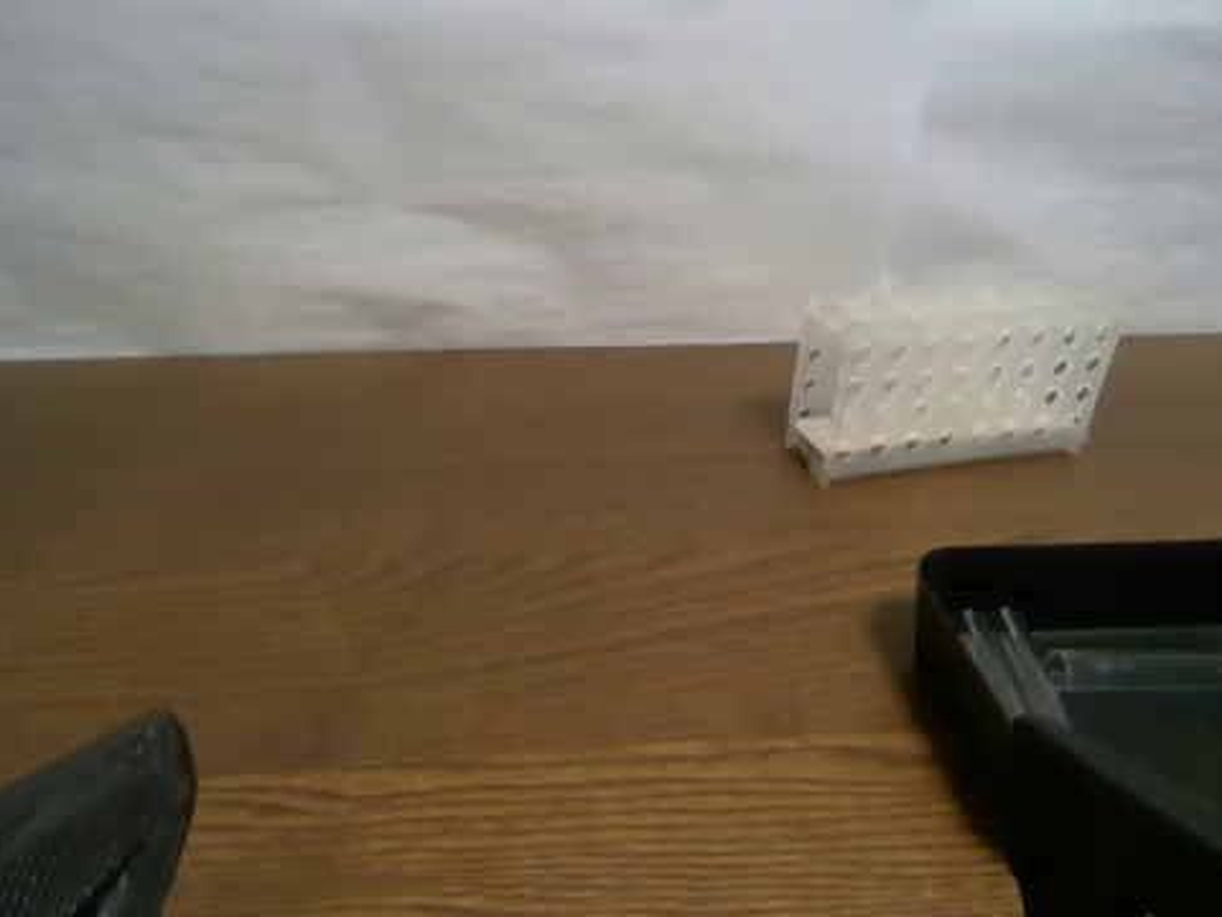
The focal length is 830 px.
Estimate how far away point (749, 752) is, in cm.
31.1
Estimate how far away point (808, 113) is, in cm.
56.3
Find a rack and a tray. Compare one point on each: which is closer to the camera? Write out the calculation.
Rack: pixel (955, 388), depth ≈ 46.3 cm
Tray: pixel (1179, 701), depth ≈ 33.2 cm
Comparison: 33.2 < 46.3
Closer to the camera: tray
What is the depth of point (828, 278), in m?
0.625
